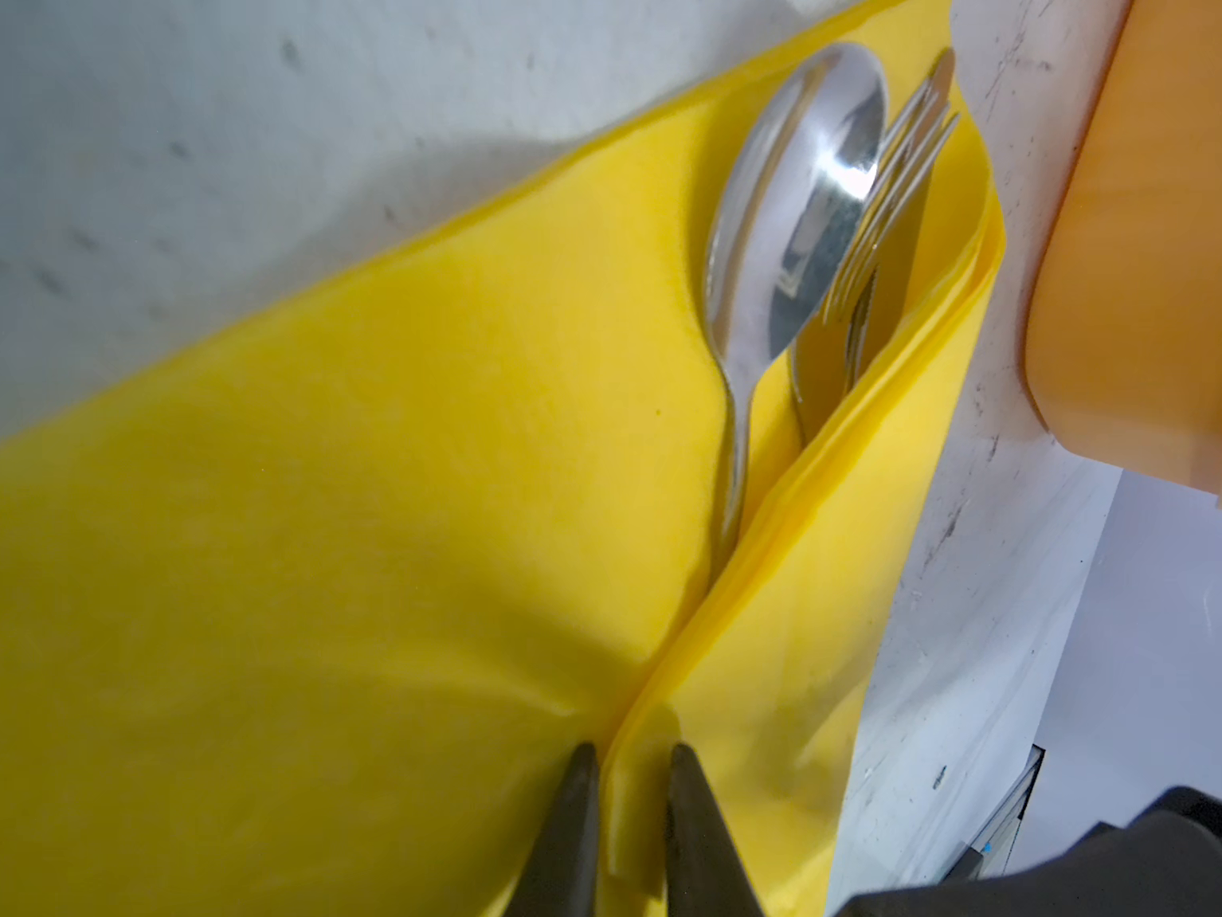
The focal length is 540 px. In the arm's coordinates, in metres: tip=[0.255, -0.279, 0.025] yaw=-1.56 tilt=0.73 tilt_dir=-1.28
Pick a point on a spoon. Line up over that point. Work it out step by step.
Spoon: pixel (805, 170)
Where the gripper would land: (635, 782)
Offset right in the image ~ 0.022 m
Offset up in the image ~ 0.092 m
Image right, in the arm's axes = (cos(yaw), sin(yaw)) = (cos(-1.56), sin(-1.56)) = (0.011, -1.000)
Image up, in the arm's axes = (-sin(yaw), cos(yaw)) = (1.000, 0.011)
Move = offset right * image right + offset up * image up = 0.022 * (0.011, -1.000) + 0.092 * (1.000, 0.011) = (0.092, -0.021) m
New position = tip + move = (0.255, -0.279) + (0.092, -0.021) = (0.347, -0.300) m
Length of the move = sqrt(0.092**2 + (-0.021)**2) = 0.094 m
Already lined up (within 0.02 m)? 0.094 >= 0.02, so no
